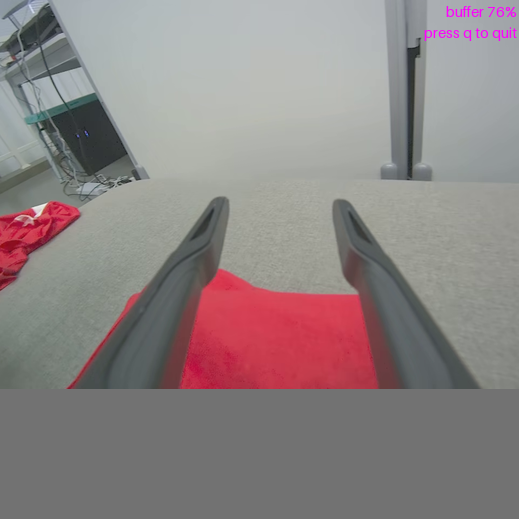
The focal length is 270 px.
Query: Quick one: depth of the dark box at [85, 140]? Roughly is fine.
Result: Looks like 200 centimetres.
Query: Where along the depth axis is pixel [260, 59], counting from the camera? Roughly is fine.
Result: Depth: 62 centimetres.
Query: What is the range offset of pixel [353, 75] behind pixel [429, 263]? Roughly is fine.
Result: Estimated 33 centimetres.
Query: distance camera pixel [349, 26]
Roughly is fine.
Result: It's roughly 49 centimetres from the lens.
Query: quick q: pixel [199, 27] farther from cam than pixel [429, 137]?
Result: yes
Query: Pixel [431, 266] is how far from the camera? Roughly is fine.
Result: Approximately 21 centimetres.
